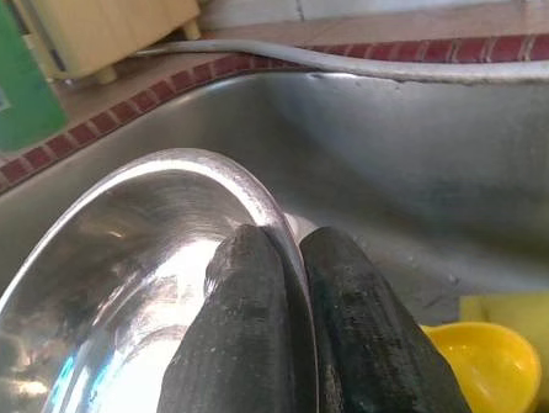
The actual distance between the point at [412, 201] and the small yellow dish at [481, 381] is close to 14.5 centimeters.
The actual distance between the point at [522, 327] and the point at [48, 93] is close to 36.1 centimeters.
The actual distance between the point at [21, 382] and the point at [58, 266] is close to 4.5 centimeters.
